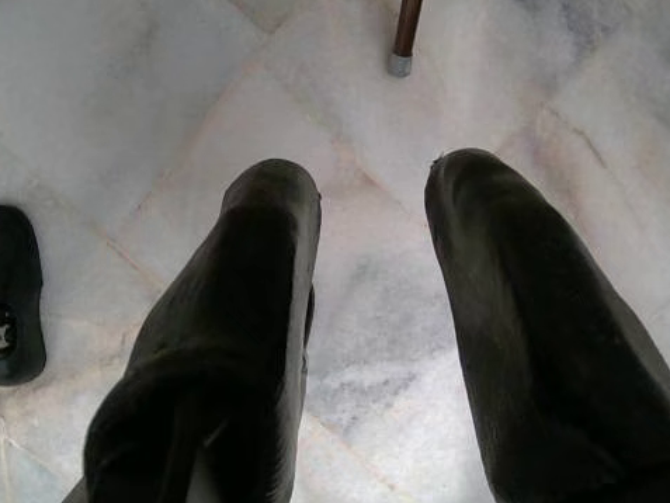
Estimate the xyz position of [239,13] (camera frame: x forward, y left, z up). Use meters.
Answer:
(0.637, 0.108, 0.268)

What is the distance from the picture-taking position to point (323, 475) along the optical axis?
26.69 inches

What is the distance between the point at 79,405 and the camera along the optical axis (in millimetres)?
653

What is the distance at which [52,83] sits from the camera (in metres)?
0.629

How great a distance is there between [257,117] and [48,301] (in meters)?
0.308

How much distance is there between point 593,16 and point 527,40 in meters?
0.088

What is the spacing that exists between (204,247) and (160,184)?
1.906ft

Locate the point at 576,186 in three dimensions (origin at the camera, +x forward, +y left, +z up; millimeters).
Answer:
(673, -287, 78)

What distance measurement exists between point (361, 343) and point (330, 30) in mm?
360

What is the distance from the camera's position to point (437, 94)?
2.146ft

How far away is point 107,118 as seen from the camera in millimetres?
633

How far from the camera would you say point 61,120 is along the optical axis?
0.631 metres

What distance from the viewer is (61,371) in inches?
25.56

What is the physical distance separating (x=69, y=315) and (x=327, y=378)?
0.296 m

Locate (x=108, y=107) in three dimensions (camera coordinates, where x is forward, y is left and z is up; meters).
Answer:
(0.633, 0.250, 0.159)

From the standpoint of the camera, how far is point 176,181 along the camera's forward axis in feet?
2.101

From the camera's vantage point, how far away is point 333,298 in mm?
662

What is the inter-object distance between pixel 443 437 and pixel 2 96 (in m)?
0.626
